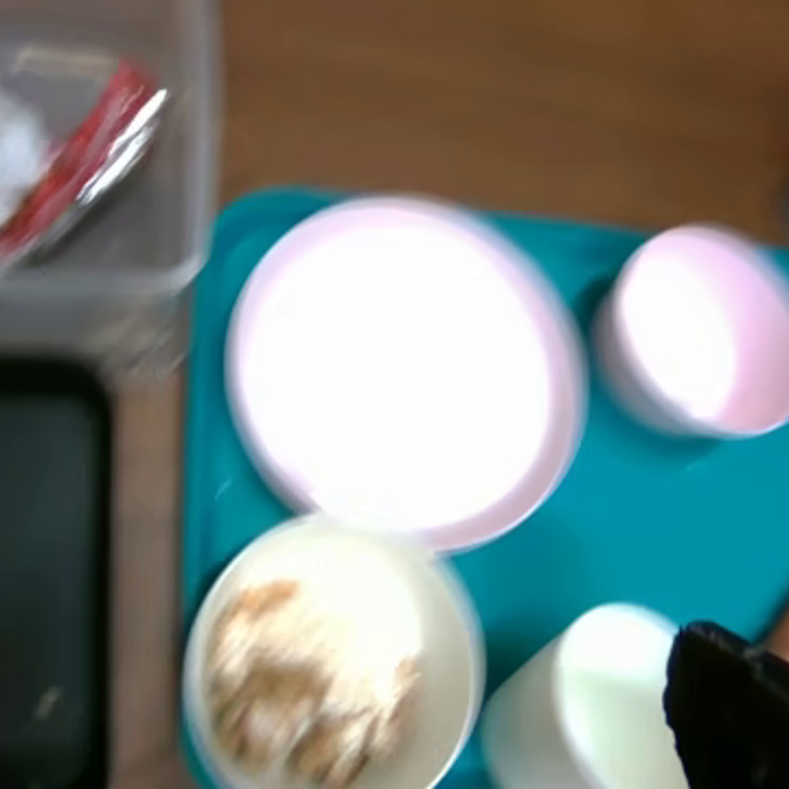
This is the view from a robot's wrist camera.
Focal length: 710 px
Could you tell me how far to the left or right the teal tray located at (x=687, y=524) is from the fingers?
7.9 inches right
How far do I shift left or right to line up with the smooth white cup located at (x=702, y=329)?
8.9 inches right
Would the gripper still be short of the smooth white cup located at (x=702, y=329) after advancing 30 inches in the direction it points? (yes/no)
No
